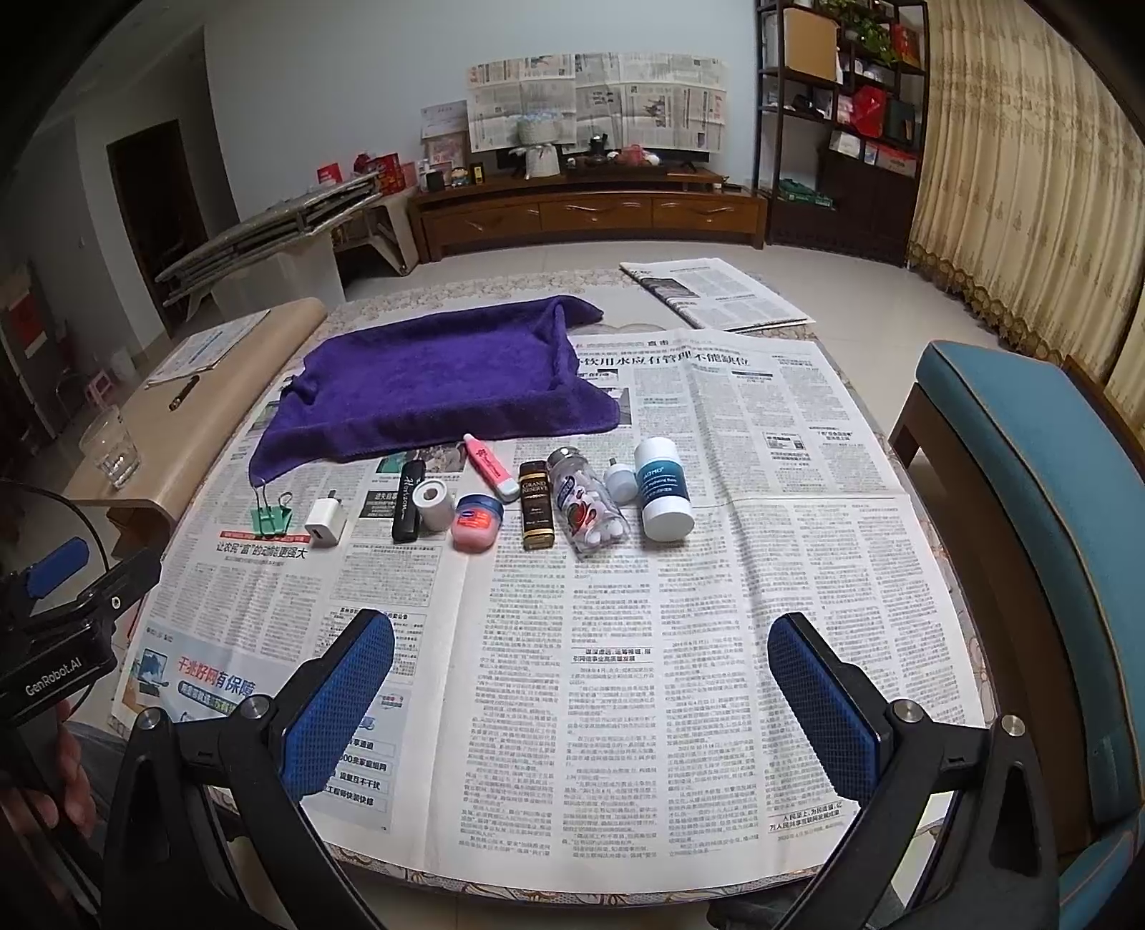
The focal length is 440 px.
A robot computes the horizontal offset from the dark brown tube to the white charger in image pixels, with x increasing rightward. Is that offset negative or positive?
[1] negative
[2] positive
1
If the robot exchanged the positions of the green binder clip and the white bottle at (664, 488), would the white bottle at (664, 488) appear on the right or left of the green binder clip?
[1] left
[2] right
1
If this photo were rotated 90 degrees clockwise, would the white bottle at (664, 488) be above or below the white charger?
[1] above
[2] below
2
To get the green binder clip out of the picture by the longest sideways route, do I slide it left or right?
[1] left
[2] right
2
